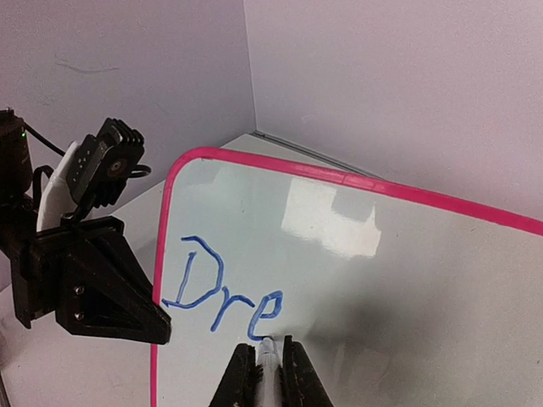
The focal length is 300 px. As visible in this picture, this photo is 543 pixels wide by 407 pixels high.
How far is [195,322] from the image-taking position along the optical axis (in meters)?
0.15

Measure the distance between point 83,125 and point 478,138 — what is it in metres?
0.67

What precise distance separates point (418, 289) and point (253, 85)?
682 millimetres

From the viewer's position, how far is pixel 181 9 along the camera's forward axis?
479 millimetres

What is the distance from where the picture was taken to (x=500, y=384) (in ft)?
0.30

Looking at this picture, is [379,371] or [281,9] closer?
[379,371]

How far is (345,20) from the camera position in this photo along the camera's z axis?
1.477ft

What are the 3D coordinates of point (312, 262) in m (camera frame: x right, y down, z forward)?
(0.018, 0.026, 0.127)

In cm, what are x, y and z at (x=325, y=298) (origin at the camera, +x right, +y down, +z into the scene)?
(2.4, 4.2, 12.5)

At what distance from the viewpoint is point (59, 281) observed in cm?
15.4

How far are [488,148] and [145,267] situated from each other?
0.58 m

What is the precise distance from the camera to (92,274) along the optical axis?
0.500 feet

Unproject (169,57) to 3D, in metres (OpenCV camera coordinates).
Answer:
(-0.198, -0.285, 0.511)

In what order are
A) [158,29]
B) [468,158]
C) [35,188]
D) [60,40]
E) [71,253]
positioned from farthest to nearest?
[158,29], [468,158], [60,40], [35,188], [71,253]

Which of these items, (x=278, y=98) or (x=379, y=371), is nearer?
(x=379, y=371)

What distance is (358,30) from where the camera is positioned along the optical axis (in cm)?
44.7

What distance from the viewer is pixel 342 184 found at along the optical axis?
0.396 feet

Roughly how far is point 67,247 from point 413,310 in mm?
190

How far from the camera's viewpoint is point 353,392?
0.391 ft

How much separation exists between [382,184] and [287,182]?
4.1cm

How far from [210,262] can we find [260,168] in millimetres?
54

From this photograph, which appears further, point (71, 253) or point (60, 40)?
point (60, 40)

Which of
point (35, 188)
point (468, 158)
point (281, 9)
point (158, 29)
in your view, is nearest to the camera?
point (35, 188)
